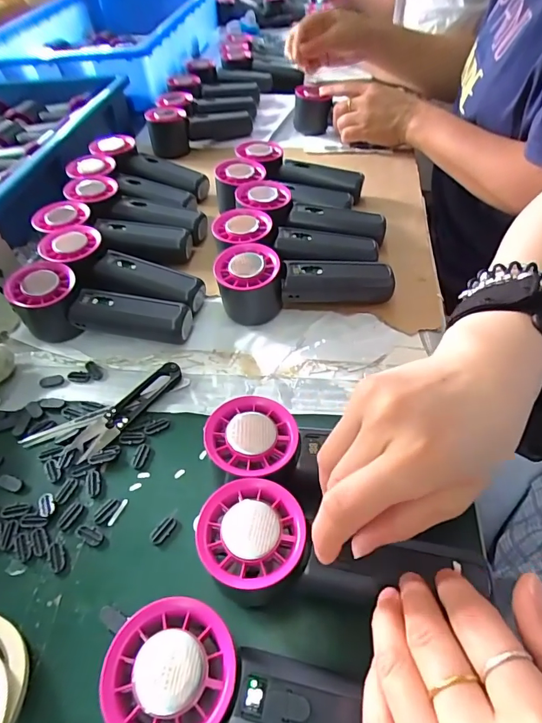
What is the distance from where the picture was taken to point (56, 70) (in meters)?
0.741

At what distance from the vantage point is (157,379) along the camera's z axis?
1.180 feet

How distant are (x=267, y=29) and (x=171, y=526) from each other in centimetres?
121.0

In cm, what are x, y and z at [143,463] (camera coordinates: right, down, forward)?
(-9.4, 7.5, 31.4)

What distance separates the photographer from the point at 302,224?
437 mm

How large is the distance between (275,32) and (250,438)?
1.162 meters

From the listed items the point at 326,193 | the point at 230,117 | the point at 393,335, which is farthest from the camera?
the point at 230,117

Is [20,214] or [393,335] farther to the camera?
[20,214]

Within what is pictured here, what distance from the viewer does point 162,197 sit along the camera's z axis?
49.6cm

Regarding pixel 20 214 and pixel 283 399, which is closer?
pixel 283 399

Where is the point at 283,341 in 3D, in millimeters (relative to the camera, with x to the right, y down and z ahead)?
(12, -18, 384)

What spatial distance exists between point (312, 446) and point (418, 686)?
137mm

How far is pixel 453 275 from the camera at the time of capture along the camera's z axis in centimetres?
63.8

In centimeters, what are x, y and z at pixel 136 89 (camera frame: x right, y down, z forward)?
(-24.0, -48.4, 76.6)

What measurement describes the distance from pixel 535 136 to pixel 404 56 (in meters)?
0.385

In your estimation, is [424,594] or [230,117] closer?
[424,594]

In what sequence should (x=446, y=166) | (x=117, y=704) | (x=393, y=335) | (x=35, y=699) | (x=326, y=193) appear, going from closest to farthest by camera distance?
(x=117, y=704), (x=35, y=699), (x=393, y=335), (x=326, y=193), (x=446, y=166)

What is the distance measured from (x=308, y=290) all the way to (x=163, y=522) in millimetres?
223

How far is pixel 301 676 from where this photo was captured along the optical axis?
7.79 inches

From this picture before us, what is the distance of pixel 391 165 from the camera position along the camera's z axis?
0.590 metres

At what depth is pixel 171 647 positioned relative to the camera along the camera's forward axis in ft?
0.627

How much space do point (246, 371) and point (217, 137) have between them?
45.9 centimetres

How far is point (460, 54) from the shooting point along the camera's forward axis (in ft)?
2.418
